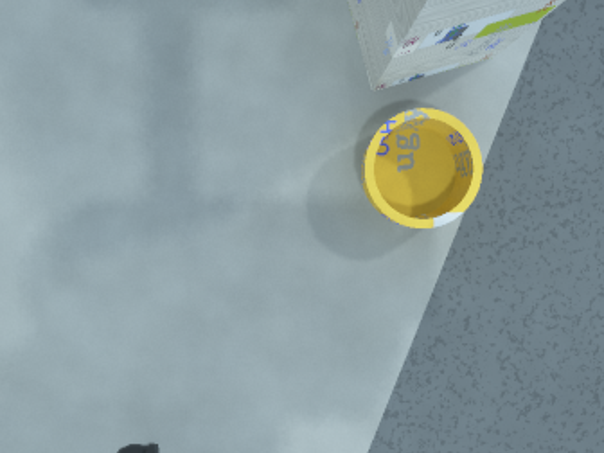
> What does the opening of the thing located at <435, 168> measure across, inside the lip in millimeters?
41 millimeters.
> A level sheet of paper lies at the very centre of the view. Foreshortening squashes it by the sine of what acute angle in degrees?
89 degrees.
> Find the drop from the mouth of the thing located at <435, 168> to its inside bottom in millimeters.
28 millimeters.
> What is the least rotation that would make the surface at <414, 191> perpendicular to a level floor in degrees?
90 degrees.
